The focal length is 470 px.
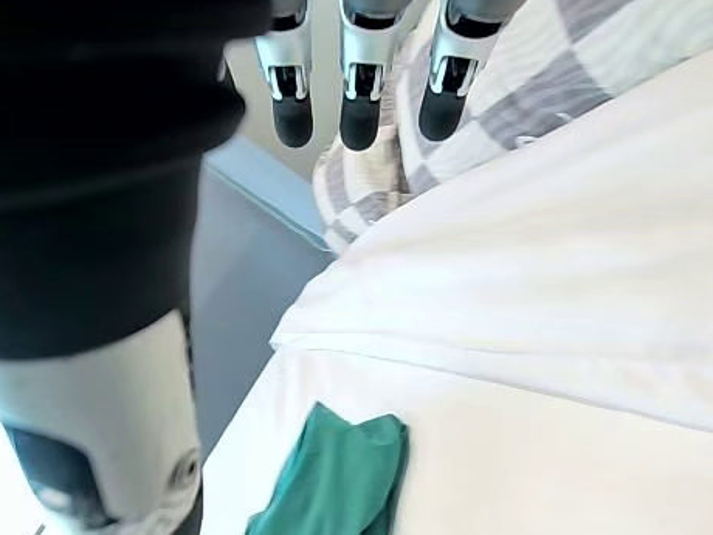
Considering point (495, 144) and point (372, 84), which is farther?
point (495, 144)

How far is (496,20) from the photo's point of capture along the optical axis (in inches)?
4.16

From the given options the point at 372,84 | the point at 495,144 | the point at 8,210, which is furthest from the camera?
the point at 495,144

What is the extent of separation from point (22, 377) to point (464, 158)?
0.669m

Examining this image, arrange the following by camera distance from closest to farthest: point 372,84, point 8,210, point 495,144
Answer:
point 8,210
point 372,84
point 495,144

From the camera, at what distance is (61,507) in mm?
66

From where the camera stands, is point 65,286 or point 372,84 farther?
point 372,84

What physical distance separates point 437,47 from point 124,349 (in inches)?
4.95

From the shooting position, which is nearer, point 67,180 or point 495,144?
point 67,180

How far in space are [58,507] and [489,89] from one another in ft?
1.959

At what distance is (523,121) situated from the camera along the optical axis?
55.8 centimetres

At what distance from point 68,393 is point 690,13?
451 mm

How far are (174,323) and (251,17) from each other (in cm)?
4.0

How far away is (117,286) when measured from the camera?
53 millimetres

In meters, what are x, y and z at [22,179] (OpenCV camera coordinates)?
(-0.032, -0.008, 0.042)

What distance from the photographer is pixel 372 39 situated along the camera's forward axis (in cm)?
14.3

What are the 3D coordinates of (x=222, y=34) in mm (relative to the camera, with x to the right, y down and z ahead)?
(-15, -26, 50)

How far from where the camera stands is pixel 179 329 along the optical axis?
64 mm

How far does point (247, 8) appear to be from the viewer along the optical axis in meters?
0.050

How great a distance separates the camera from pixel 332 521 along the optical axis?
1.296 feet

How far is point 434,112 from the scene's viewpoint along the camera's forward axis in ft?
0.579

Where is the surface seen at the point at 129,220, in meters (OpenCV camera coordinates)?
(-0.025, -0.005, 0.050)
